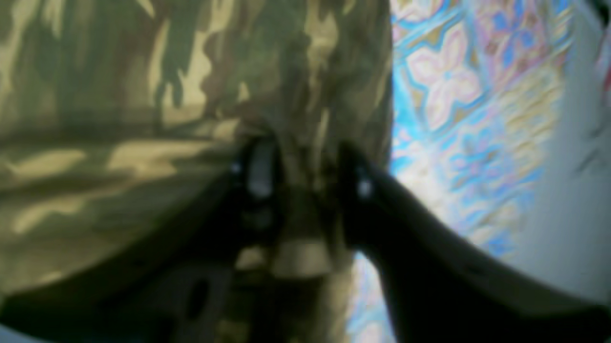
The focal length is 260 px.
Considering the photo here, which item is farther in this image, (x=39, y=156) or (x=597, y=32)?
(x=597, y=32)

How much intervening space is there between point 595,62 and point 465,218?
0.865 ft

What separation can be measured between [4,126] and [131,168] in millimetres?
56

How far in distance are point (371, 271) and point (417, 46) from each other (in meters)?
0.190

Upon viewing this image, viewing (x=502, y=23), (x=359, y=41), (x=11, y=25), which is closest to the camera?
(x=11, y=25)

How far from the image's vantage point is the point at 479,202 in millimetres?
257

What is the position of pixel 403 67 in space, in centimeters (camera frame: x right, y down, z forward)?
(7.8, -8.4, 21.0)

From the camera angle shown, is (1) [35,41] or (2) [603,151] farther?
(2) [603,151]

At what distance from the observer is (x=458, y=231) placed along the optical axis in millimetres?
251

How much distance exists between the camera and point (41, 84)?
123mm

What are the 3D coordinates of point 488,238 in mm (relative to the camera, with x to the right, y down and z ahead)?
(188, 69, 268)

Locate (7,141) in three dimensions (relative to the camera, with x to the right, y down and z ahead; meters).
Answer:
(-0.140, -0.014, 0.120)

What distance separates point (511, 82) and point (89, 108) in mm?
339

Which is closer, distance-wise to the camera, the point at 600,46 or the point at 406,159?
the point at 406,159

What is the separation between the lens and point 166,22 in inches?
5.43

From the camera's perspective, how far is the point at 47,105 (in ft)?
0.407

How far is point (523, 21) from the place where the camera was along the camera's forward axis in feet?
0.828

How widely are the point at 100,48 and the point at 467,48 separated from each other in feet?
0.885

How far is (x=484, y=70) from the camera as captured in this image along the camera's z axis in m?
0.241

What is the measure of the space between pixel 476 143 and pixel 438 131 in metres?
0.049

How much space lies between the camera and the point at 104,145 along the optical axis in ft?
0.437

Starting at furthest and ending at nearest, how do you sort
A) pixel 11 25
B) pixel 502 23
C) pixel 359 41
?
pixel 502 23 → pixel 359 41 → pixel 11 25

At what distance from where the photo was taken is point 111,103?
0.133 metres
